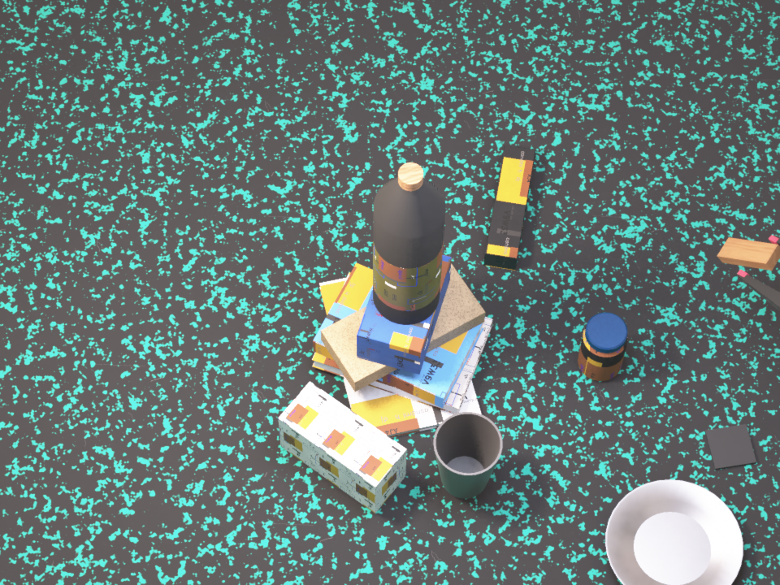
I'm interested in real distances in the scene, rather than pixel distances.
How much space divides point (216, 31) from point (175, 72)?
3.73 inches

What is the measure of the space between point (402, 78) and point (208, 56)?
0.956 ft

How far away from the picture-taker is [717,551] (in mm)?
2769

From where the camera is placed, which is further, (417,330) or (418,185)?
(417,330)

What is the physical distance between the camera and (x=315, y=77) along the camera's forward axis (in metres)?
3.12

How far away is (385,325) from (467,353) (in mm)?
162

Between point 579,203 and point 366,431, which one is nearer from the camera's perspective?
point 366,431

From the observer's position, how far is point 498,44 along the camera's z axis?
3147 mm

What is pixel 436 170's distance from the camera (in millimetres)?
3044

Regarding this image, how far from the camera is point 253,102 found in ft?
10.15

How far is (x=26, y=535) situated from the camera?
2.78 meters

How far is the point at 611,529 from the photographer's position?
2768mm

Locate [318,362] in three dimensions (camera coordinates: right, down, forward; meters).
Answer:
(-0.097, 0.096, 2.867)

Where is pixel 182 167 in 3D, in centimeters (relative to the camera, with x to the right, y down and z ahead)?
(-30.0, -18.0, 304.1)

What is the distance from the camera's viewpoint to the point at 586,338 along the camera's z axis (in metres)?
2.82

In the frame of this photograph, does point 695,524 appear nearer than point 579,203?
Yes

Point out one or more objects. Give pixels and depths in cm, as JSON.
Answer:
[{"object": "jar", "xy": [603, 347], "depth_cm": 280.2}, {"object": "bottle", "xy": [408, 247], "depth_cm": 255.7}]

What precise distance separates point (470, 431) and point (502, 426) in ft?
0.31
